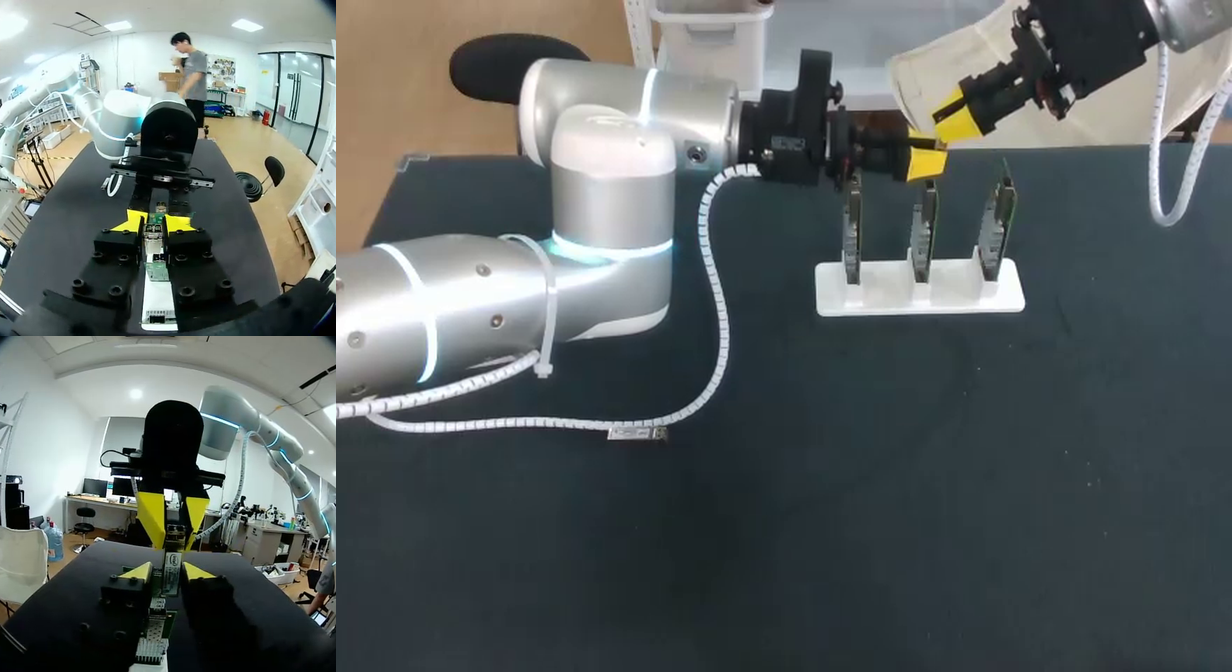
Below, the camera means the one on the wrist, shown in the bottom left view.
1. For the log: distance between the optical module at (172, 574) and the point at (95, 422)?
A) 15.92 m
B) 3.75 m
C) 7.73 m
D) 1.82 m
B
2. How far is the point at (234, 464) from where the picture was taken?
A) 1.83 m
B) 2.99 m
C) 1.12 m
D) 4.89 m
B
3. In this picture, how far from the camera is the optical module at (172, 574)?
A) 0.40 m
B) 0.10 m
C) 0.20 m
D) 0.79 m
B
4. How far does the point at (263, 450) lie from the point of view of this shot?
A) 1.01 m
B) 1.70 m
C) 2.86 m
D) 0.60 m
C
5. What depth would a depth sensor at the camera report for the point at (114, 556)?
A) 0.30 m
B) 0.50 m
B
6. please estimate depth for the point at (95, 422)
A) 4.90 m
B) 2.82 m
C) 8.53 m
B
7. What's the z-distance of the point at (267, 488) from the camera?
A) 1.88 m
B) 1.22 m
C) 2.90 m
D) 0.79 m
C
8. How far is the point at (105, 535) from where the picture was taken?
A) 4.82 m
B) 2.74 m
B
